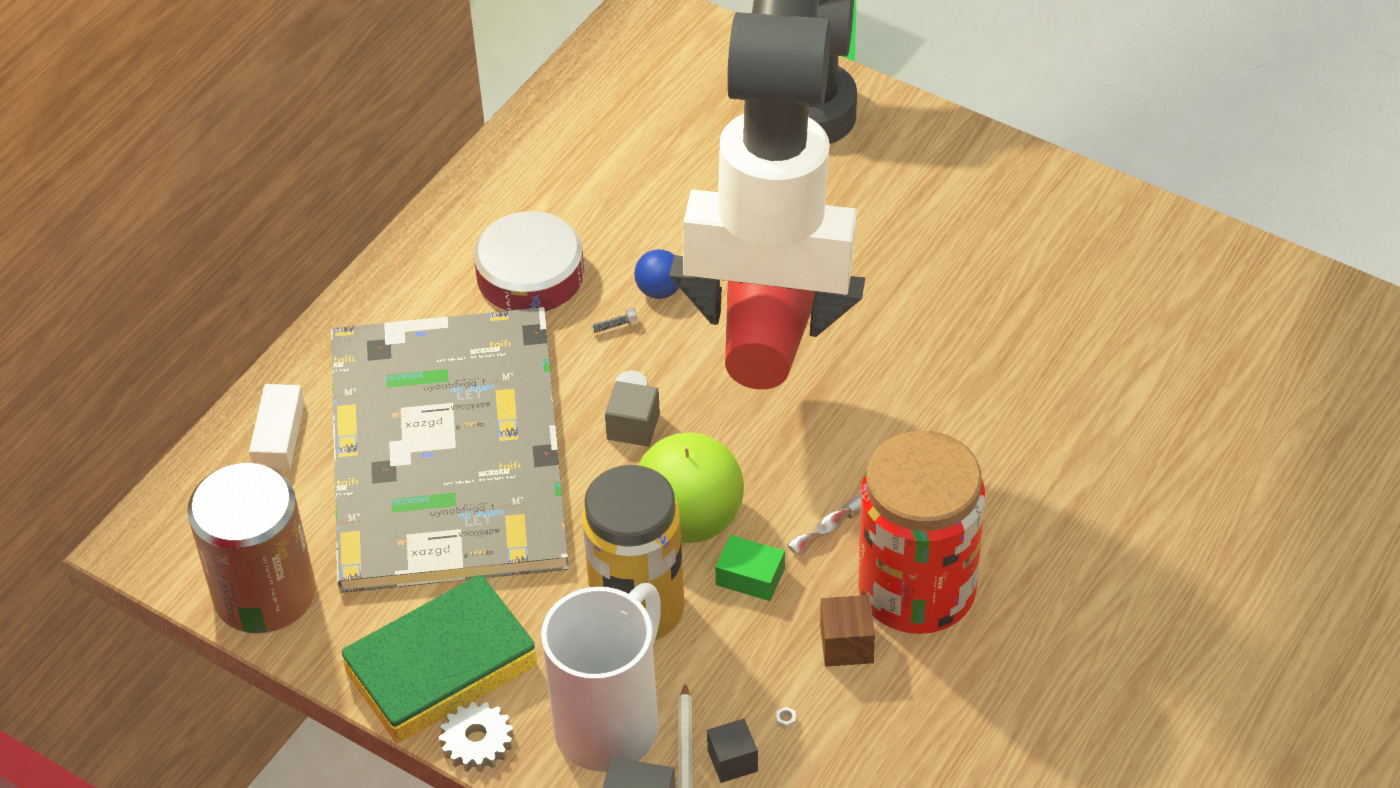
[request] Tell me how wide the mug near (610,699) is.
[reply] My estimate is 0.2 ft.
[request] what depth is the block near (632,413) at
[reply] Roughly 6.4 ft from the viewpoint.
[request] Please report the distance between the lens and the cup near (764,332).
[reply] Maybe 6.2 ft.
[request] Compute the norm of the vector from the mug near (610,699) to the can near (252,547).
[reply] The distance is about 0.9 ft.
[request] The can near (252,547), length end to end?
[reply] Looks like 0.4 ft.
